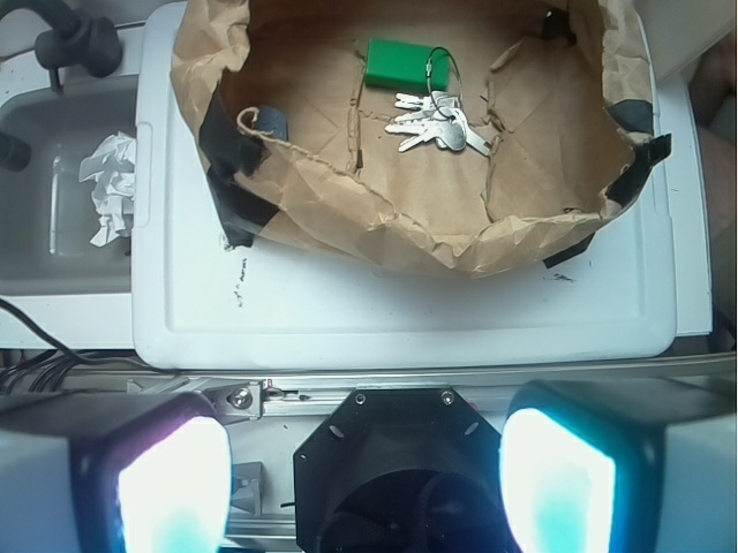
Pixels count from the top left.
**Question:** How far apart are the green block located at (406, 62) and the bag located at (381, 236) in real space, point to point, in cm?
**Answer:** 18.0 cm

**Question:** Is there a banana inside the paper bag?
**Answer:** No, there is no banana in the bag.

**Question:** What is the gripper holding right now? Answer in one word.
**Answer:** Nothing

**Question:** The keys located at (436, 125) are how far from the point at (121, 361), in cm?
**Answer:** 30.6 cm

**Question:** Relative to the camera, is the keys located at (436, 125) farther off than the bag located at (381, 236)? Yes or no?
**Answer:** yes

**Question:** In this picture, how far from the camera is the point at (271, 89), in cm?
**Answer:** 28.6 cm

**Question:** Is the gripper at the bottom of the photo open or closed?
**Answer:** It is open

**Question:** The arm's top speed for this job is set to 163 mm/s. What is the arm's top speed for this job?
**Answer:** 163 mm/s

